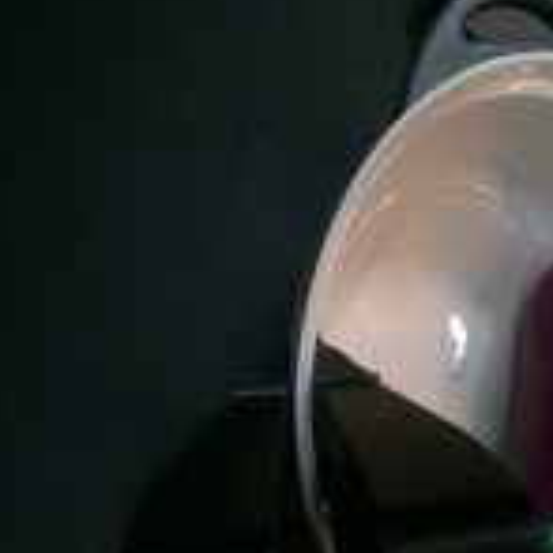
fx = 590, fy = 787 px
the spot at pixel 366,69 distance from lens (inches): 8.4
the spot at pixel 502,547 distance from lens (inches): 2.8
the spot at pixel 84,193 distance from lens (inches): 8.2
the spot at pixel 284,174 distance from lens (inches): 8.3
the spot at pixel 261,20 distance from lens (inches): 8.5
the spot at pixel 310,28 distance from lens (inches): 8.5
